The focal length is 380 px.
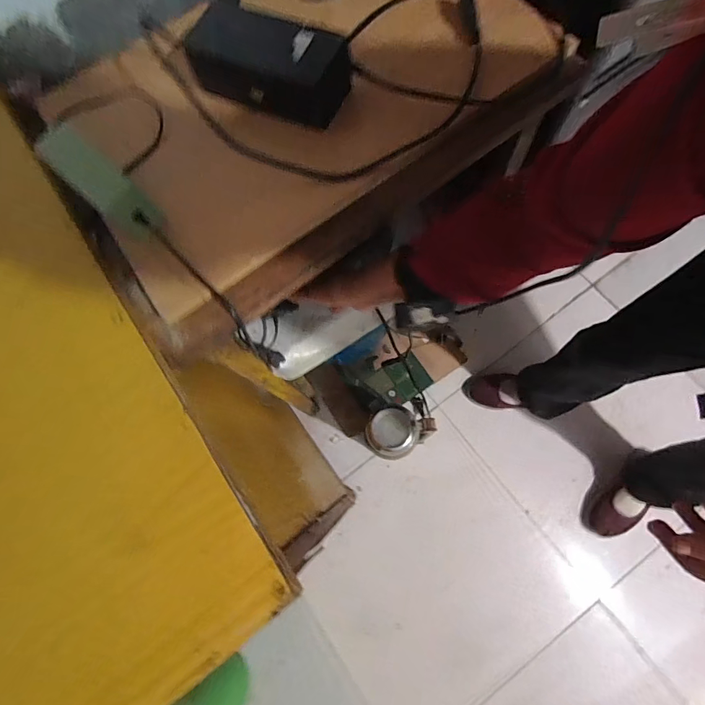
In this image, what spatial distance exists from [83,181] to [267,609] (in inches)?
16.36

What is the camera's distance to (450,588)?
1.03 m

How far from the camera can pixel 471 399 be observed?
3.718ft

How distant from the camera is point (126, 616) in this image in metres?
0.29

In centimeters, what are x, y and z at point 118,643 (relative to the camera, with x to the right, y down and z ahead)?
(-17.6, 21.9, 28.9)

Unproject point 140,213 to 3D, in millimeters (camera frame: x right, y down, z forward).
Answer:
(-215, -141, 391)

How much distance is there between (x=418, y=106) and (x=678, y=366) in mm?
540

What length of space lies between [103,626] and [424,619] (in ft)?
3.18

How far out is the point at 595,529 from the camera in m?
0.99

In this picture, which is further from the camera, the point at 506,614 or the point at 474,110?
the point at 506,614

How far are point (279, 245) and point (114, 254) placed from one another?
17.0cm

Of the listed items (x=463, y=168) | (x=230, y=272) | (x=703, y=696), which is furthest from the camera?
(x=703, y=696)

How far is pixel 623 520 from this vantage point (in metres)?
0.99

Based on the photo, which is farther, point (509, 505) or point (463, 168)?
point (509, 505)

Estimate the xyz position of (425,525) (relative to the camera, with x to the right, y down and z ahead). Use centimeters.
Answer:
(20.5, 48.3, 107.4)

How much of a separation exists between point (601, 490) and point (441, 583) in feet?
1.61

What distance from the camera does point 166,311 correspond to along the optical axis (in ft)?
1.33

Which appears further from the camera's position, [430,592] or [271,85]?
[430,592]

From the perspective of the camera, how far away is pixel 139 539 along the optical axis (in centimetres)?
30.7

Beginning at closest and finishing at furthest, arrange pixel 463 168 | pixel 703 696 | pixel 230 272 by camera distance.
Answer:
pixel 230 272
pixel 463 168
pixel 703 696

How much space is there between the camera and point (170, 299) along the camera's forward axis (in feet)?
1.33

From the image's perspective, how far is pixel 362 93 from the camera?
0.43m

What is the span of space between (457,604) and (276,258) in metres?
1.05
